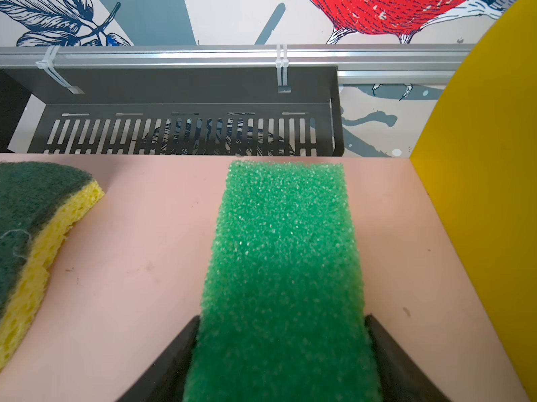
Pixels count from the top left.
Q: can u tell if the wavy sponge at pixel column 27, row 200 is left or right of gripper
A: Left
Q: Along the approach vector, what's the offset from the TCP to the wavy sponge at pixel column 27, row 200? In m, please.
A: 0.039m
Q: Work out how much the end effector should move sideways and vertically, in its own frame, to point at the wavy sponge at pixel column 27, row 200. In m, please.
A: Left 0.132m; up 0.036m
